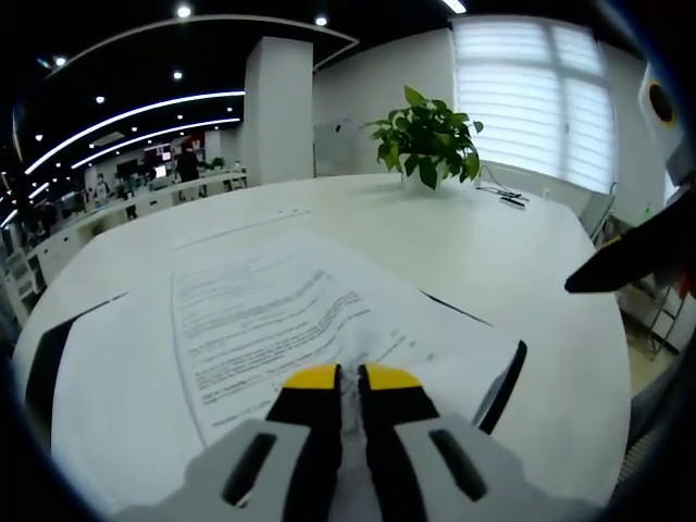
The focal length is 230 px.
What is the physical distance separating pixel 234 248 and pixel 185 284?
0.115m

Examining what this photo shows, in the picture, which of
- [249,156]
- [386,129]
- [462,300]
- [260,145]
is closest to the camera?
[462,300]

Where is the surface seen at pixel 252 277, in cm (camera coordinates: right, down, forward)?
(-9.4, 1.7, 20.7)

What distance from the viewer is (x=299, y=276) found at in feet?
0.689

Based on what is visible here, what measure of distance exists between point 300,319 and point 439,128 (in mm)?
691

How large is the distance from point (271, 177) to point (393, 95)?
6.054 ft

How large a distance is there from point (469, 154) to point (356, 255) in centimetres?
62.9

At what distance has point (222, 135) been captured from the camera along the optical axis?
5.363m

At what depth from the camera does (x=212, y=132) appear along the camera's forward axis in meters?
5.149

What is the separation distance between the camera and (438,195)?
0.681m

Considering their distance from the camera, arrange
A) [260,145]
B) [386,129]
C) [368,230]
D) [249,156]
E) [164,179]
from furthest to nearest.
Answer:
[164,179] → [249,156] → [260,145] → [386,129] → [368,230]

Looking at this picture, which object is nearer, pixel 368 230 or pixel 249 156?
pixel 368 230

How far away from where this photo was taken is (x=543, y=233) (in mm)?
386

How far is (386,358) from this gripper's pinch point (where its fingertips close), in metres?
0.020

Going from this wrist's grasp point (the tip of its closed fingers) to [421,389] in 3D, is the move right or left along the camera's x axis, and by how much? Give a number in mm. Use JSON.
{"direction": "right", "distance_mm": 24}

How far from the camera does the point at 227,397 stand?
95 millimetres

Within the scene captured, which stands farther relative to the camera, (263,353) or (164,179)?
(164,179)

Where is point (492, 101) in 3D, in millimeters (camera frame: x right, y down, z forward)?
(1383, -1545, 1496)

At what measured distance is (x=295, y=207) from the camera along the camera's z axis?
50.8cm

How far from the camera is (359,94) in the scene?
2.645m

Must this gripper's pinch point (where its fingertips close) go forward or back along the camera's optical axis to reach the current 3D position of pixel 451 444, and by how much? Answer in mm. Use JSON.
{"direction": "back", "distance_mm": 71}

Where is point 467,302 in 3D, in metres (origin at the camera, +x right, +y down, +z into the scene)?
(0.106, 0.038, 0.186)

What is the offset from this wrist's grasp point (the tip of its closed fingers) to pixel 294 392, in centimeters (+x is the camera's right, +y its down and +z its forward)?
(-2.5, -0.8, -4.0)

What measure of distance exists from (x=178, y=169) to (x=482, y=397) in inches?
184.42

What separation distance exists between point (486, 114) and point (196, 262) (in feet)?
8.196

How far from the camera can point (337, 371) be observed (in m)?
0.098

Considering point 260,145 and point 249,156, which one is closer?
point 260,145
